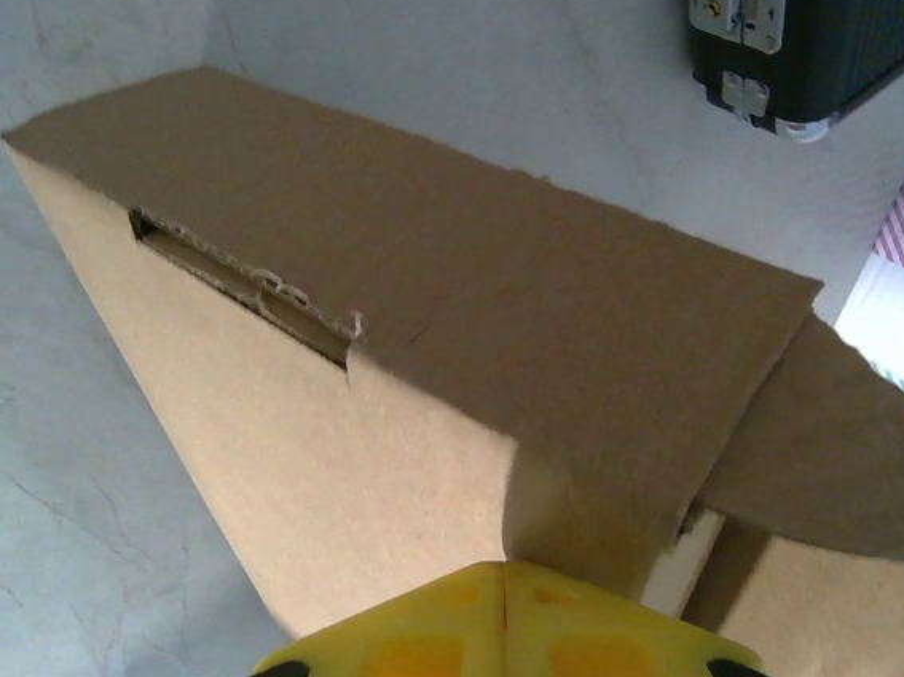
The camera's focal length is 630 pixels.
Would telling the robot to swing its gripper leftward in the camera frame send it toward it or away from it, with respect to the metal latch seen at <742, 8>?
away from it
Which direction, left or right, would you tug the black case seen at <852, 32> to get it nearer the middle of the image?
left
In the camera image, if the gripper moves a little to the left, is it moving away from or toward the metal latch?
away from
